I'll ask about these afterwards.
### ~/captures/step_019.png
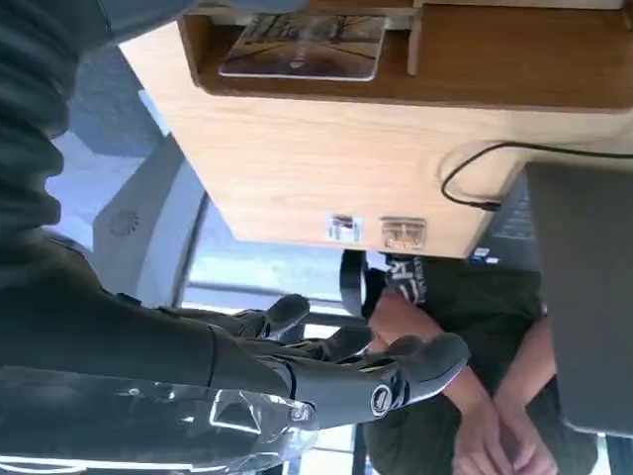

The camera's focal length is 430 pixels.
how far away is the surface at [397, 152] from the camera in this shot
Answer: 43.8 cm
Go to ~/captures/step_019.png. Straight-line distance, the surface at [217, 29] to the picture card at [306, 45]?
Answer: 7.5 cm
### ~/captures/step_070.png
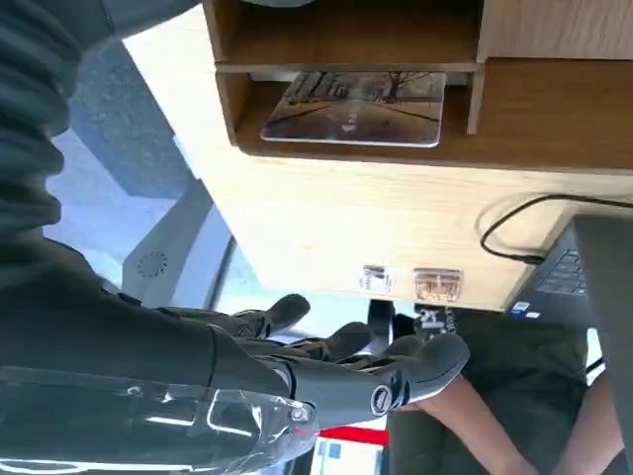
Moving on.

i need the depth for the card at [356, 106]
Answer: 13.9 cm
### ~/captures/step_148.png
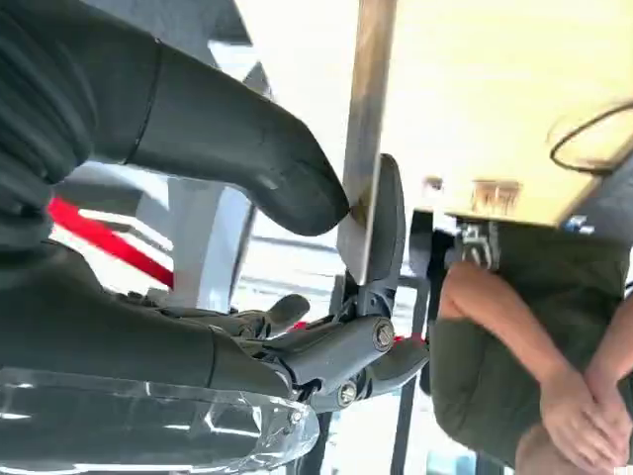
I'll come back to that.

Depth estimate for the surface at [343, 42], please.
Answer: 36.2 cm
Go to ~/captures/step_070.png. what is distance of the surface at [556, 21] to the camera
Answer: 16.9 cm
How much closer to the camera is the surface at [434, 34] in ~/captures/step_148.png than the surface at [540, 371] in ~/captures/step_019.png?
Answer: 37.8 cm
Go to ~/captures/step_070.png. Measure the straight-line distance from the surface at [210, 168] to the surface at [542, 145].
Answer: 33.5 cm
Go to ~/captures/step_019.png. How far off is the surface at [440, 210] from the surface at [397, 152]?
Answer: 13.6 cm
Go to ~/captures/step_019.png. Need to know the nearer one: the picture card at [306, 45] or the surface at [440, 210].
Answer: the picture card at [306, 45]
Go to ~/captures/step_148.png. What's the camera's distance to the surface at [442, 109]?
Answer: 41.9 cm
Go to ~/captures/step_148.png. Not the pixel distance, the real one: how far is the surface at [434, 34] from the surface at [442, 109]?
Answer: 9.8 cm
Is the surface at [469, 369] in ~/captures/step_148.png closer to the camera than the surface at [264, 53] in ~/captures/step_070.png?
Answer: no
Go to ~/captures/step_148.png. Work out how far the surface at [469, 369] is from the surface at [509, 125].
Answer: 56.0 cm
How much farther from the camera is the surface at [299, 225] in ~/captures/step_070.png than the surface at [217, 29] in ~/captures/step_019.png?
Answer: 28.7 cm
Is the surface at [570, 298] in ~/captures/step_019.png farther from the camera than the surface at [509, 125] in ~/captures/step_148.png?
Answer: no
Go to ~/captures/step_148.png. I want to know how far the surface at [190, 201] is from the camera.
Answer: 131.8 cm
